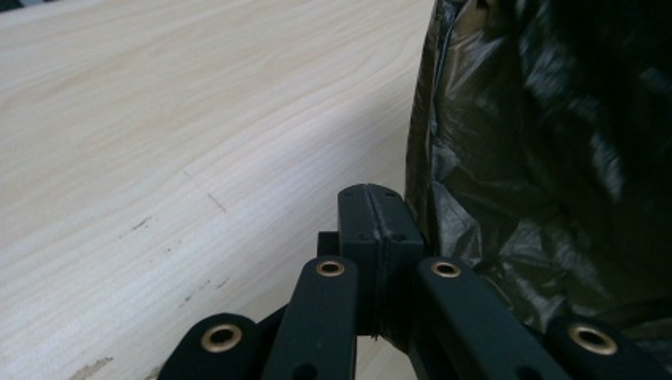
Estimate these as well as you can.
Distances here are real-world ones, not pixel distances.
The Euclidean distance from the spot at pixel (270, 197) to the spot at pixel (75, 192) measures 12.4 cm.
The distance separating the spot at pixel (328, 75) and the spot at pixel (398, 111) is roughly 7.6 cm.
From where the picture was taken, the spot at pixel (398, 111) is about 31.7 cm away.
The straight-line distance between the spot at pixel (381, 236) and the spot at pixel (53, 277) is 20.1 cm.
